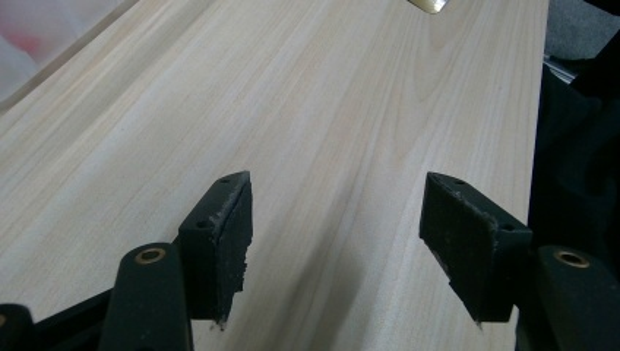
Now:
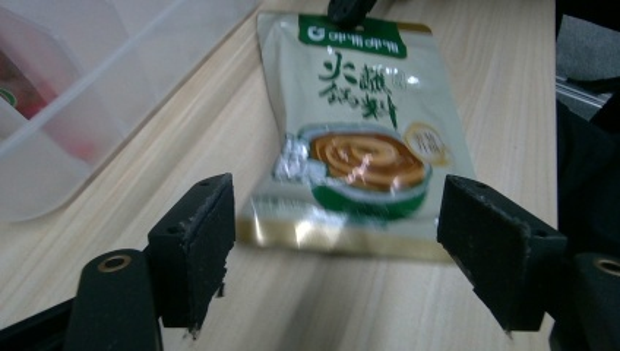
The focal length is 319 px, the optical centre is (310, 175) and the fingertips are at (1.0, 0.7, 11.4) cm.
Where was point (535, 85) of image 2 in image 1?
[526, 30]
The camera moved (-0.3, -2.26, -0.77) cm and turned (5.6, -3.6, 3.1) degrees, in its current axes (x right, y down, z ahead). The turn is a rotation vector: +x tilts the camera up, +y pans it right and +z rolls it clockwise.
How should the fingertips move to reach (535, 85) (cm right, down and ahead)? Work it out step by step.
In image 1: (526, 30)
Lens distortion: small
With the camera's turn undone = (526, 30) rotated by (-5.6, 3.6, -3.1) degrees = (539, 49)
Shift in y = 49 − 85 = -36 px
Pixels from centre = 49 − 175 = -126 px
Depth = (focal length × move down − pixels from centre × move ahead) / shift = (319 × (-2.26) − (-126) × (-0.77)) / (-36) = (-720.94 − 97.02) / (-36) = -817.96 / (-36) = 22.7 cm
Right of the camera ≈ 16.3 cm
Down from the camera ≈ -6.5 cm
From the fingertips = (right, down, depth) − fingertips = (16.3, -6.5, 22.7) − (1.0, 0.7, 11.4) = (15.3, -7.2, 11.3) cm
Between the fingers? no
